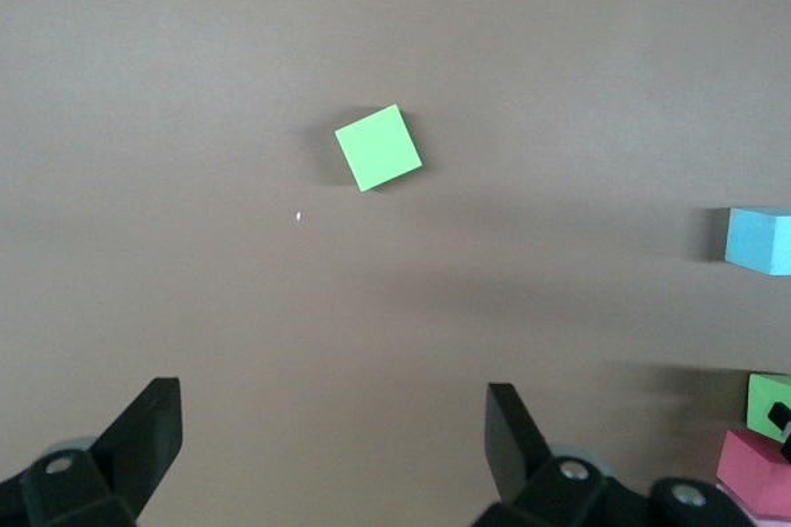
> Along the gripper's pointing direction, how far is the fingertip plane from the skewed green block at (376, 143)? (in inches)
12.5 in
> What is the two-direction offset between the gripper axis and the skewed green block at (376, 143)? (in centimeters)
right 1.9 cm / up 9.8 cm
